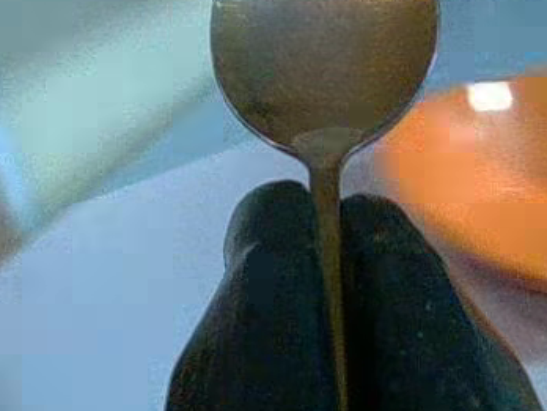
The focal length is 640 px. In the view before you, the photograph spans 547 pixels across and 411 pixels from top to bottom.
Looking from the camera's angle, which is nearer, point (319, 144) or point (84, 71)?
point (319, 144)

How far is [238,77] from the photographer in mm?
116

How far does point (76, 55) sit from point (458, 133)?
241 millimetres

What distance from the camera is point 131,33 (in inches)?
17.52

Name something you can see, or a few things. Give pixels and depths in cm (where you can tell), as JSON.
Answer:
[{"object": "metal spoon", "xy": [324, 3], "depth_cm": 11.2}, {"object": "pale grey counter", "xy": [85, 334]}]

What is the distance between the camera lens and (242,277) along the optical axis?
71mm

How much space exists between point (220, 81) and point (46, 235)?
0.252 m

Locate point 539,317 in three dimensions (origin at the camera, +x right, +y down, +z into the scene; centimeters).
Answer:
(10.7, 4.5, 25.9)

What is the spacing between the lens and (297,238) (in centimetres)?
7.9

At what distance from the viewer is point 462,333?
0.064 metres

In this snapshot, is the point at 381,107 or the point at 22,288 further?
the point at 22,288

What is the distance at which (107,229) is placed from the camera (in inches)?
13.45

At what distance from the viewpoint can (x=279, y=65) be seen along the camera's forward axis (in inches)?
4.51

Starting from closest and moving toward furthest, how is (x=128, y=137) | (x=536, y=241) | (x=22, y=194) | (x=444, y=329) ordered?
(x=444, y=329), (x=536, y=241), (x=22, y=194), (x=128, y=137)

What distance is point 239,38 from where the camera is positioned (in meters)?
0.115

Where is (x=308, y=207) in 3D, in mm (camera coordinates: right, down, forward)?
(5, 0, 93)

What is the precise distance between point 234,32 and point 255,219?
4.5cm

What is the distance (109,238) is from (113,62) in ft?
0.509
